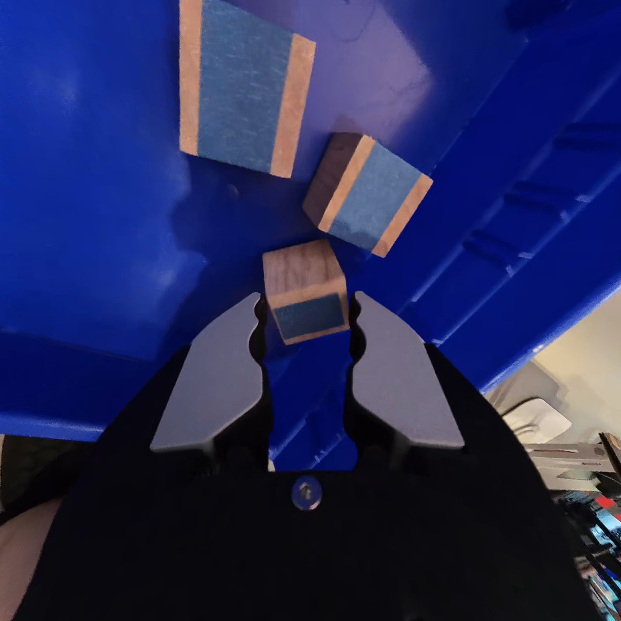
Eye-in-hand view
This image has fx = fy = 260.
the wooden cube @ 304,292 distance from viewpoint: 12.5 centimeters.
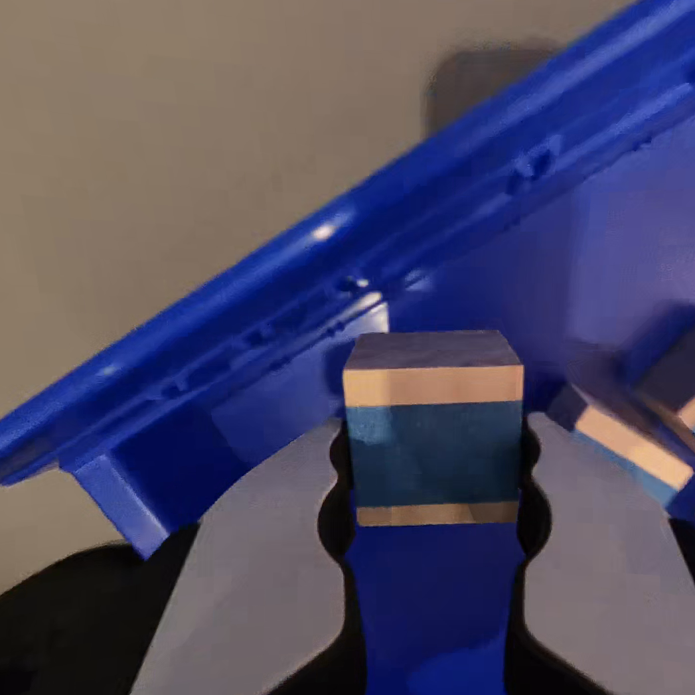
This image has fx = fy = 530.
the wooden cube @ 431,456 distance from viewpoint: 11.5 centimeters.
